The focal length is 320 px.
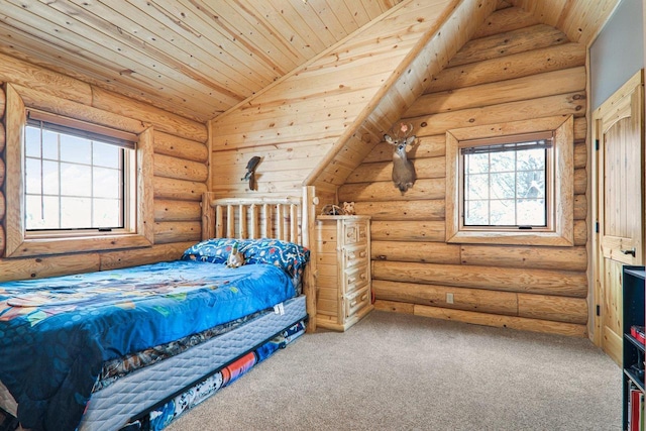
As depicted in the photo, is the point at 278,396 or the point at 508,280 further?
the point at 508,280

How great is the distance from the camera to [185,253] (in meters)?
3.37

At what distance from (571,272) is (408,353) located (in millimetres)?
1798

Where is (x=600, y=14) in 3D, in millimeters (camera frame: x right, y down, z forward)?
(2137, -1549, 2496)

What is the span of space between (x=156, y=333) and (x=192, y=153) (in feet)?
8.10

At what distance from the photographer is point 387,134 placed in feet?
12.1

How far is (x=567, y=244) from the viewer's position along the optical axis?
9.84 ft

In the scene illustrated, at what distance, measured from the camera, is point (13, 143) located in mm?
2279

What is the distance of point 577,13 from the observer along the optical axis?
8.71 ft

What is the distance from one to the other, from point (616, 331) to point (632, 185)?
114 cm

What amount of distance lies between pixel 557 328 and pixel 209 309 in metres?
3.14

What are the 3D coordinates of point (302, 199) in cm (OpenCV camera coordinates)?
(-21, -17, 331)

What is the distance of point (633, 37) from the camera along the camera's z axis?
212 centimetres

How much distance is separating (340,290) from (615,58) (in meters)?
2.87

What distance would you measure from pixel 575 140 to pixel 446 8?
171 centimetres

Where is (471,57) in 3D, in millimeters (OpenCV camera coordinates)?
(1566, -1667, 3404)

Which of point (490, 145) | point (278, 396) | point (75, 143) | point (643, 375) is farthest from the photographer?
point (490, 145)

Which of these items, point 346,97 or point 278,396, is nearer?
point 278,396

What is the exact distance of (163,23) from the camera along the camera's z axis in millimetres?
2354

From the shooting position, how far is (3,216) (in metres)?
2.25

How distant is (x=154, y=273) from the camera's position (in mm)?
2643

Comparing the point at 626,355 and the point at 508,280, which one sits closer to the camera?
the point at 626,355

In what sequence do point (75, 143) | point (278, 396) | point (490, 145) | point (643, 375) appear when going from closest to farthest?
point (643, 375)
point (278, 396)
point (75, 143)
point (490, 145)
